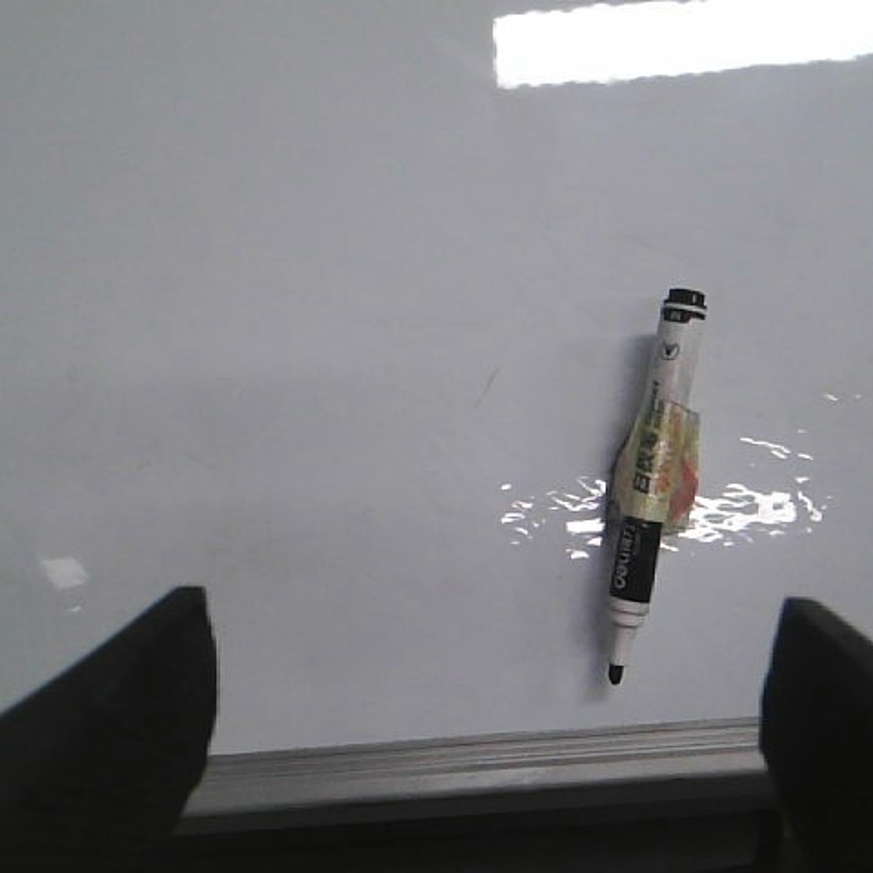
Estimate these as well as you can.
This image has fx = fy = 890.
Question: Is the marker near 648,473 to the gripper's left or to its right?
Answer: right

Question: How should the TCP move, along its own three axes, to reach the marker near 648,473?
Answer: right 55 mm; down 57 mm; forward 176 mm

